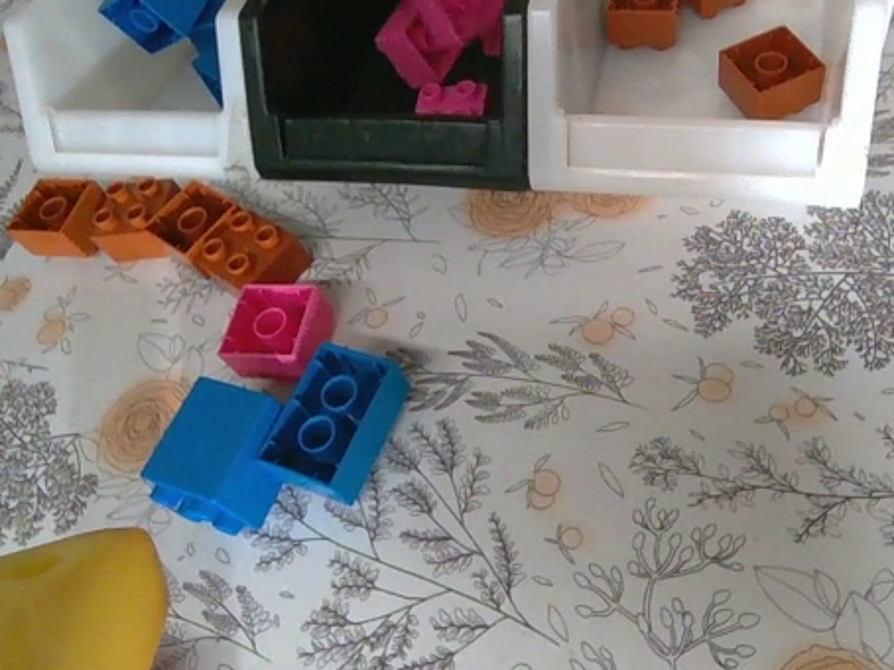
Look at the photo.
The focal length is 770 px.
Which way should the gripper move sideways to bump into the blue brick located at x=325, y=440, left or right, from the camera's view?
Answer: left
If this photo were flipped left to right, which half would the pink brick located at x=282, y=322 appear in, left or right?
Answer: right
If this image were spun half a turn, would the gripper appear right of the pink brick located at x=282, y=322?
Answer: no
